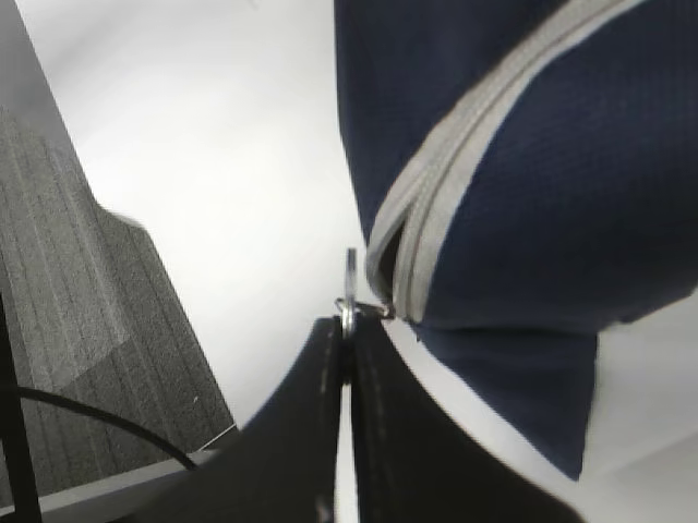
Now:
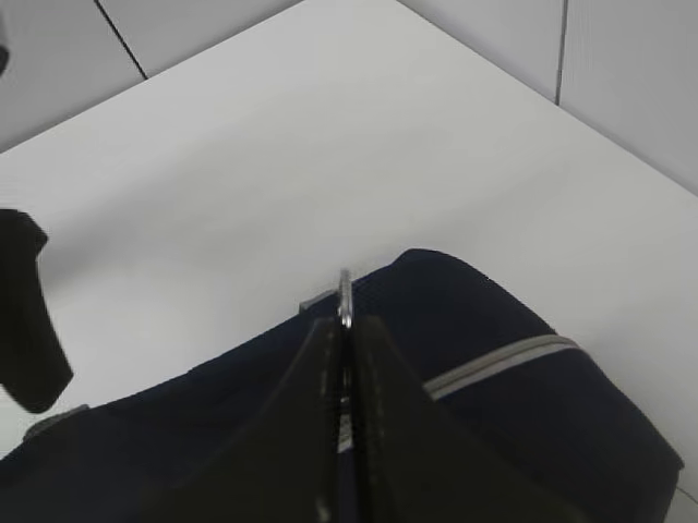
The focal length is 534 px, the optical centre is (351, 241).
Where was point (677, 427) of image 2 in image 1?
out of view
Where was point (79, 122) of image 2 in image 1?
out of view
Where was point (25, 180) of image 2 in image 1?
out of view
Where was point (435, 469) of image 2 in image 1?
on the gripper
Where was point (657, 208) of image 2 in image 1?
out of view
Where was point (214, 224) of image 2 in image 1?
out of view
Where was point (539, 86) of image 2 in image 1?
out of view
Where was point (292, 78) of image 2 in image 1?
out of view
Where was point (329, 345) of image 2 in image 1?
on the gripper
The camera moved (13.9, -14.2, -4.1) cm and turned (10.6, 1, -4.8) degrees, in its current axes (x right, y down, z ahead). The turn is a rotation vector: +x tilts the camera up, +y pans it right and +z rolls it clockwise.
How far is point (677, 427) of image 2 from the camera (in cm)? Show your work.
Same point in image 1: out of view, so can't triangulate
Depth by eye ≈ 31.7 cm
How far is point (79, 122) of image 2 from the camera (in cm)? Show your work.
Same point in image 1: out of view, so can't triangulate
Depth by eye ≈ 72.8 cm
